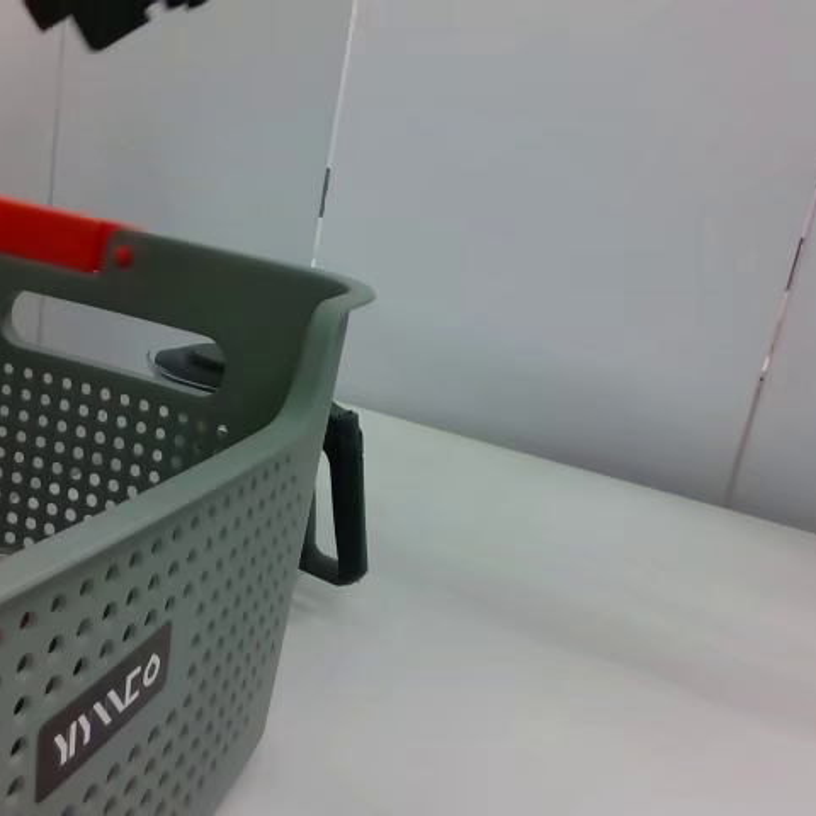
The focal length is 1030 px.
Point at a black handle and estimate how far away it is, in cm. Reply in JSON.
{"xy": [344, 570], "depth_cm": 53.8}
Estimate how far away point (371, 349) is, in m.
0.956
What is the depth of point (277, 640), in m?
0.398
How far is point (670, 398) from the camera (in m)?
0.858
